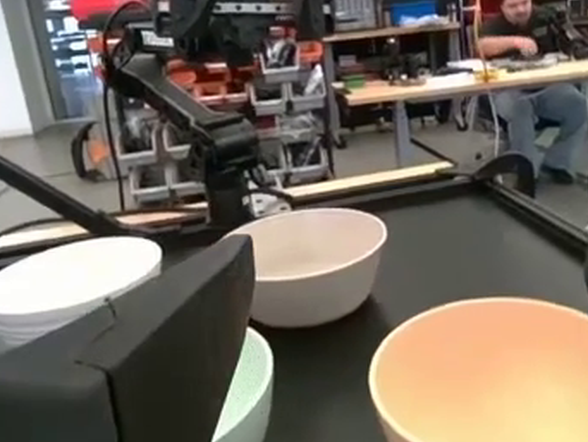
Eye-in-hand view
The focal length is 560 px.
Suppose the picture is shown in a mirror. Does the beige-tan bowl at <497, 389> then appear on the left?
yes

If you ran np.fliplr on the photo, which side would the beige-tan bowl at <497, 389> appear on, left or right?
left

